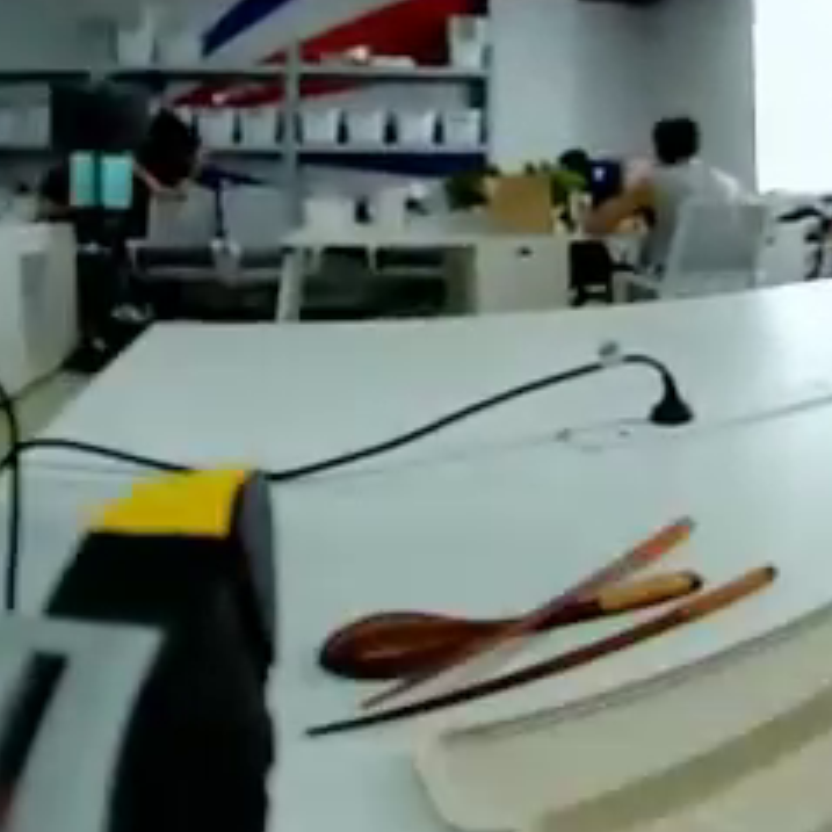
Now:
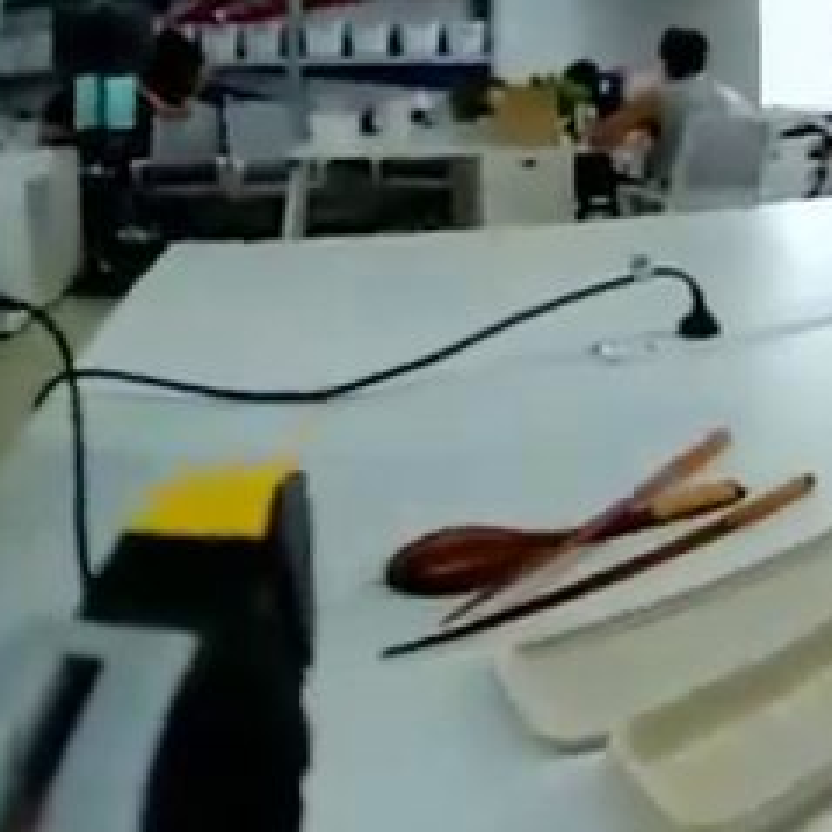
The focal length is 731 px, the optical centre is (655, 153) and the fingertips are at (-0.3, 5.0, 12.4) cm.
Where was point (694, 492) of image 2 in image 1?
[645, 584]
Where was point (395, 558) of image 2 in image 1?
[328, 641]
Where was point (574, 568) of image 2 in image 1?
[511, 658]
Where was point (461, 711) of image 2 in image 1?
[375, 796]
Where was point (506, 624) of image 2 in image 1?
[434, 712]
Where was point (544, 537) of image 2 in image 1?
[483, 626]
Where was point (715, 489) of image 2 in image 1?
[669, 580]
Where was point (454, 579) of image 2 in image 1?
[385, 664]
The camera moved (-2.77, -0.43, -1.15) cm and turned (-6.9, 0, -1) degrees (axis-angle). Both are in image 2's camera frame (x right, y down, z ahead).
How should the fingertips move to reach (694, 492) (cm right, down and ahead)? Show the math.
In image 1: (645, 584)
Lens distortion: too large to triangulate
Depth ~ 34.0 cm
Right of the camera ~ 2.0 cm
Down from the camera ~ 17.1 cm
From the fingertips = (right, down, depth) - fingertips = (2.0, 17.1, 34.0) - (-0.3, 5.0, 12.4) = (2.3, 12.1, 21.6) cm
Between the fingers? no
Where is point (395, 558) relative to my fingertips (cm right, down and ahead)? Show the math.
In image 1: (328, 641)
Lens distortion: too large to triangulate
Depth ~ 26.5 cm
Right of the camera ~ -11.2 cm
Down from the camera ~ 17.4 cm
From the fingertips = (right, down, depth) - fingertips = (-11.2, 17.4, 26.5) - (-0.3, 5.0, 12.4) = (-10.9, 12.4, 14.1) cm
Between the fingers? no
